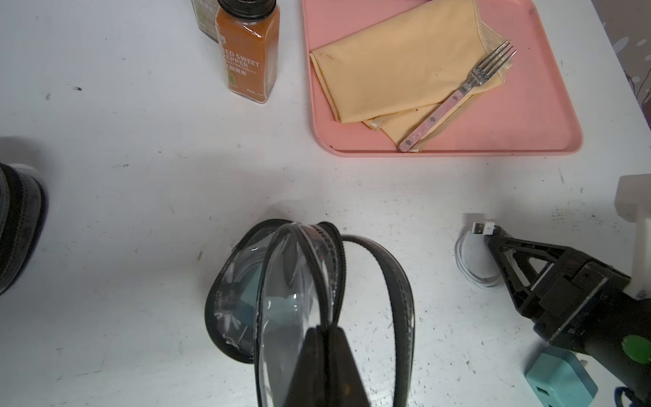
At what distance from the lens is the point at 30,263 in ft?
0.643

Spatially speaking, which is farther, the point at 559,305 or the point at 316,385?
the point at 559,305

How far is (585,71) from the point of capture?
404 mm

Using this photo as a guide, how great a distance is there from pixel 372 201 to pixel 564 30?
47.3 cm

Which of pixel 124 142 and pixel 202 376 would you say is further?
pixel 124 142

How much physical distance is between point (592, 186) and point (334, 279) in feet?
1.453

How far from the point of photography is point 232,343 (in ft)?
0.597

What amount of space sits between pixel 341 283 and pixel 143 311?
19.4cm

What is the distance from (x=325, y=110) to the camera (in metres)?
0.280

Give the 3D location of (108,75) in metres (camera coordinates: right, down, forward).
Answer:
(-0.216, -0.119, 0.243)

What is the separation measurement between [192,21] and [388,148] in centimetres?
26.0

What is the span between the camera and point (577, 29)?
42.8cm

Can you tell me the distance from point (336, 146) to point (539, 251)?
0.208 m

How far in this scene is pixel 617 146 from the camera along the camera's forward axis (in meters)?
0.376

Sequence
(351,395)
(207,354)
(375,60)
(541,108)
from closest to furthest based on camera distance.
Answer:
(351,395)
(207,354)
(375,60)
(541,108)

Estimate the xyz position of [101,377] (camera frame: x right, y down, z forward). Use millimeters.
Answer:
(-169, 123, 189)

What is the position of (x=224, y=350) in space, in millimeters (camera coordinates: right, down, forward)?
(-71, 97, 177)

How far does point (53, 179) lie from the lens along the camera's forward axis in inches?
8.35

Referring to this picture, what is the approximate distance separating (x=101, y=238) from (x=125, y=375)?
10.4cm

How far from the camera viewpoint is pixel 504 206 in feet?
1.005

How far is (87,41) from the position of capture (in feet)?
0.808

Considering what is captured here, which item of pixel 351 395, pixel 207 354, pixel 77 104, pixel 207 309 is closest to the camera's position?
pixel 351 395

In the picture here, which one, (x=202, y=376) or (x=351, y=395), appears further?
(x=202, y=376)
